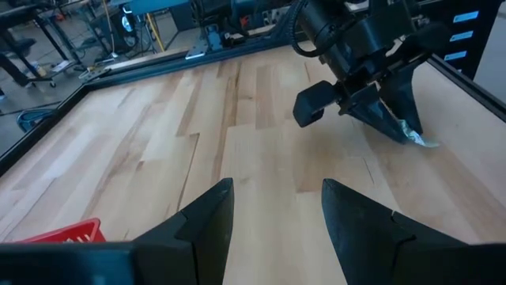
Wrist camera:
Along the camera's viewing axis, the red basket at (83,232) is 22 centimetres out.
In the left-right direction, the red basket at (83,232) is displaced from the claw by 16 centimetres to the left.
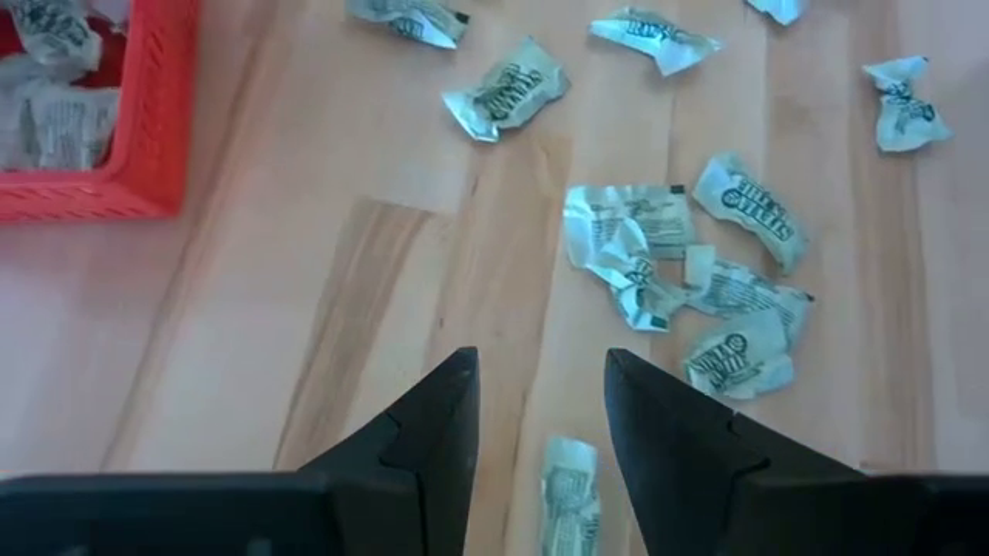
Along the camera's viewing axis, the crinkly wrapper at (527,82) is 22 centimetres out.
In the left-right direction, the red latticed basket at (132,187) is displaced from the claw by 13 centimetres to the left.
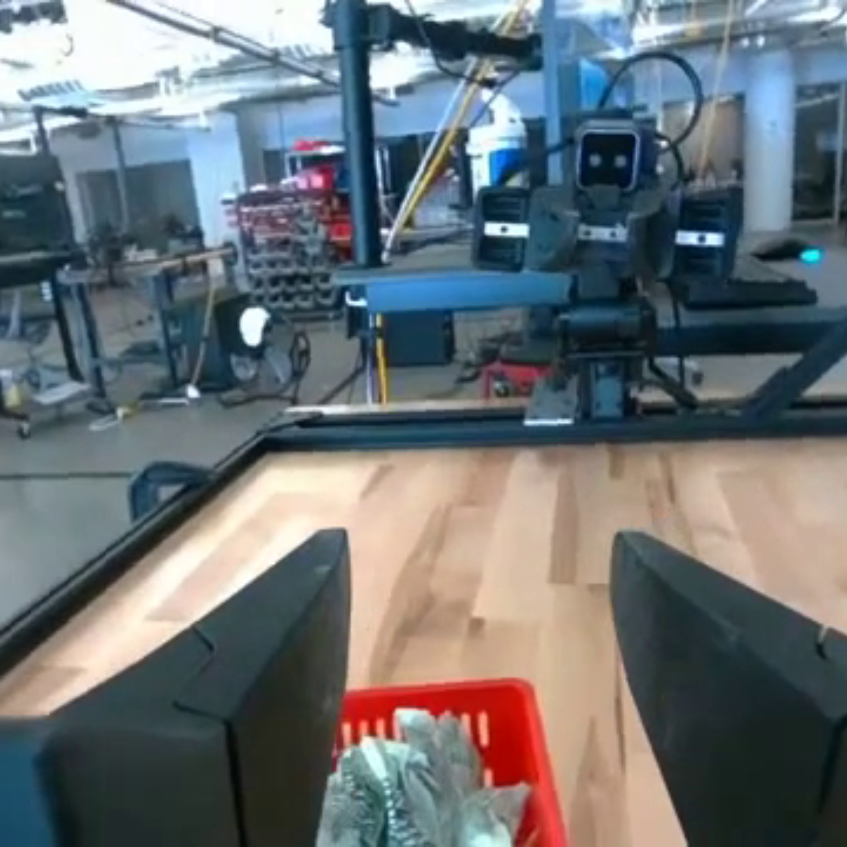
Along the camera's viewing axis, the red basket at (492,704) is 28 centimetres out.
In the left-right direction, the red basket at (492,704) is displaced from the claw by 2 centimetres to the right.
